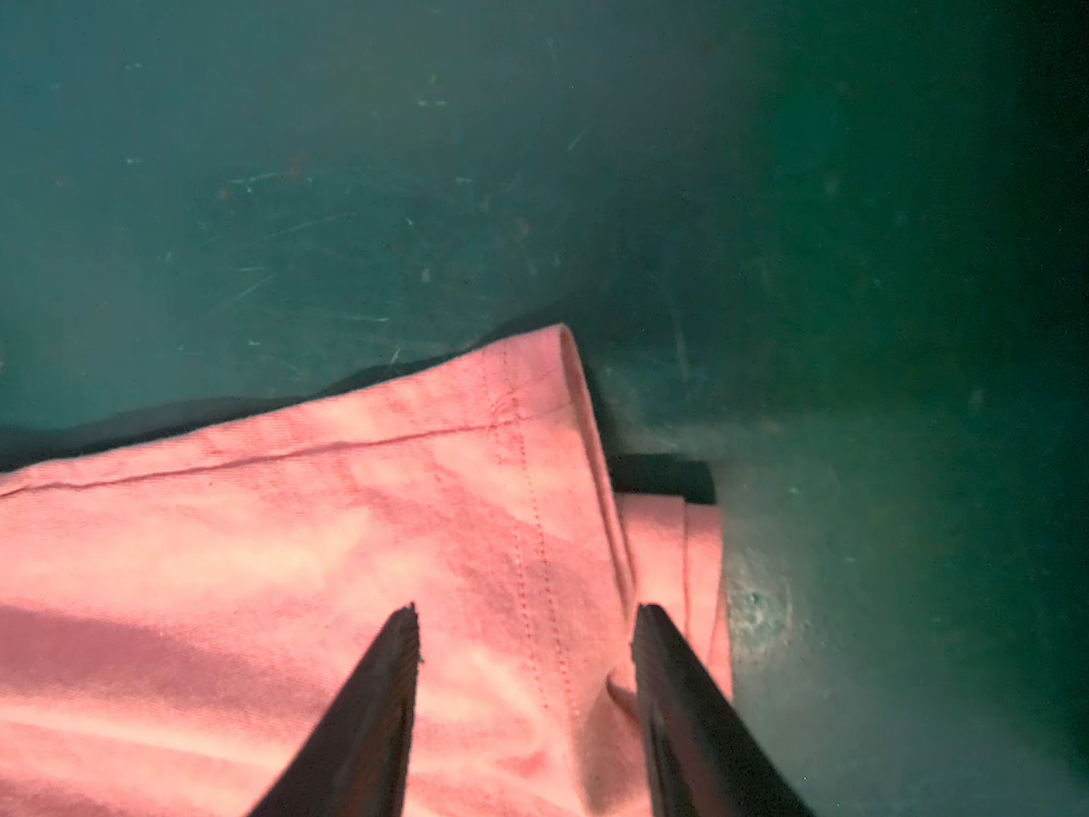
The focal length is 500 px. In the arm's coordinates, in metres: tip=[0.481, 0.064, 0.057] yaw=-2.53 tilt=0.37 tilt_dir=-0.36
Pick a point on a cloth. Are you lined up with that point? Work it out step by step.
Cloth: pixel (188, 593)
Where the gripper would land: (533, 557)
Gap right in the picture ≈ -0.107 m
Gap up in the picture ≈ -0.026 m
Picture right, in the arm's axes = (cos(yaw), sin(yaw)) = (cos(-2.53), sin(-2.53)) = (-0.819, -0.574)
Picture up, in the arm's axes = (-sin(yaw), cos(yaw)) = (0.574, -0.819)
Move = gap right * picture right + gap up * picture up = -0.107 * (-0.819, -0.574) + (-0.026) * (0.574, -0.819) = (0.073, 0.083) m
Target = tip + move = (0.481, 0.064) + (0.073, 0.083) = (0.554, 0.147) m
Distance to move = sqrt(0.073^2 + 0.083^2) = 0.111 m
Lined up (within 0.02 m)? 0.111 >= 0.02, so no
